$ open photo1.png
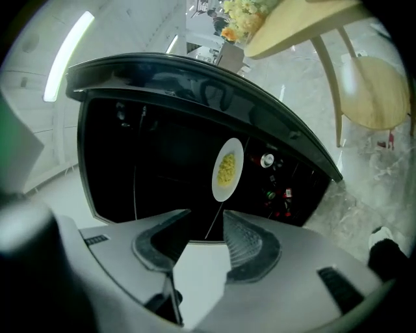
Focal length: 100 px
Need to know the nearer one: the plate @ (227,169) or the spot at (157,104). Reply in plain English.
Closer: the spot at (157,104)
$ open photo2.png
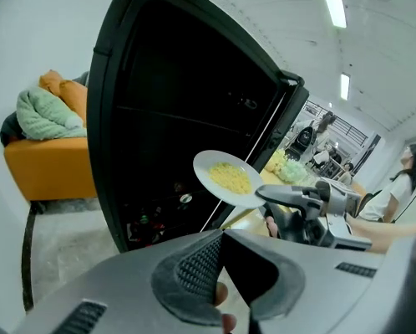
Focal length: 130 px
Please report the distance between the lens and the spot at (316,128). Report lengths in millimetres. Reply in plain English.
1462 millimetres, roughly.
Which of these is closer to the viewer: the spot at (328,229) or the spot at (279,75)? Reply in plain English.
The closer one is the spot at (328,229).
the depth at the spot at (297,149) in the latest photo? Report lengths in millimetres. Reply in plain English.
About 1719 millimetres.
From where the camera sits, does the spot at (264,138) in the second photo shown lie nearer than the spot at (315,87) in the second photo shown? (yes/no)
yes
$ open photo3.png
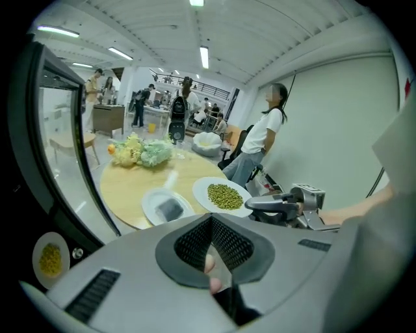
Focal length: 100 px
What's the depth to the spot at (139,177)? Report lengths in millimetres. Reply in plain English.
Maybe 329 millimetres.
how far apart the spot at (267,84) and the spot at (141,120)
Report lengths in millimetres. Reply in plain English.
4116 millimetres
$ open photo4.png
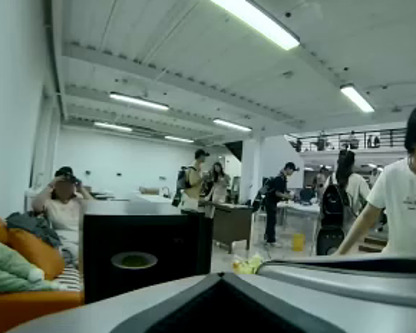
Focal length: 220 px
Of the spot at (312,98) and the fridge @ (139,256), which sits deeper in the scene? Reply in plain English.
The spot at (312,98) is the more distant one.
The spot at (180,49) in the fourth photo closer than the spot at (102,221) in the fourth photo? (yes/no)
no
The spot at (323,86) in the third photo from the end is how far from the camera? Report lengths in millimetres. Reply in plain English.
2390 millimetres or so.
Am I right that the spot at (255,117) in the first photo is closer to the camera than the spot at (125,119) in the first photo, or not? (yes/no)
yes
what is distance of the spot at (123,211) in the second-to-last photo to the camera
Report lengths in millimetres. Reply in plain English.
It's 197 millimetres away.
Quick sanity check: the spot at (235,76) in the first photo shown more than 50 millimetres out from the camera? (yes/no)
yes
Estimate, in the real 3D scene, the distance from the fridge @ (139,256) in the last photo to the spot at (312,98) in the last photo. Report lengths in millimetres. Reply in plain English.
Straight line: 4056 millimetres.
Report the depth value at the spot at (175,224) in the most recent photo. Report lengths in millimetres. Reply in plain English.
Maybe 710 millimetres.
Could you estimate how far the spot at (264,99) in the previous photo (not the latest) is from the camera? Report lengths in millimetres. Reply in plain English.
Roughly 2260 millimetres.
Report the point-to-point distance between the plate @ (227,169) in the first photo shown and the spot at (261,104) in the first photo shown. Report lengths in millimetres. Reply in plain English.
Roughly 147 millimetres in a straight line.
